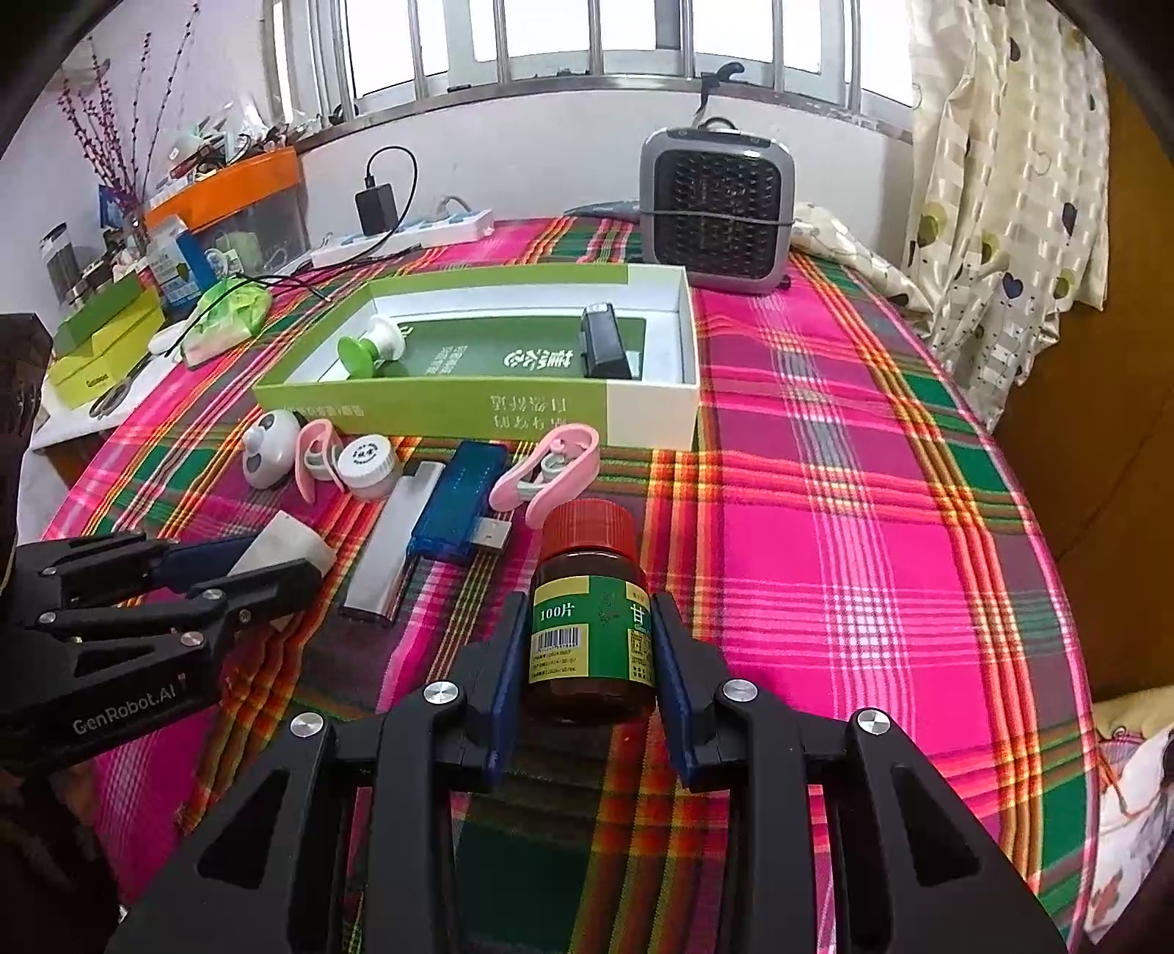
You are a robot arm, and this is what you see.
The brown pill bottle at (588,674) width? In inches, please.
1.1

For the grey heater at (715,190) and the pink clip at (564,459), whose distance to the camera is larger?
grey heater

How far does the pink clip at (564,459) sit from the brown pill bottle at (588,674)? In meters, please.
0.102

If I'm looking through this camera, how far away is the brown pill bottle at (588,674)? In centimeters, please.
9.0

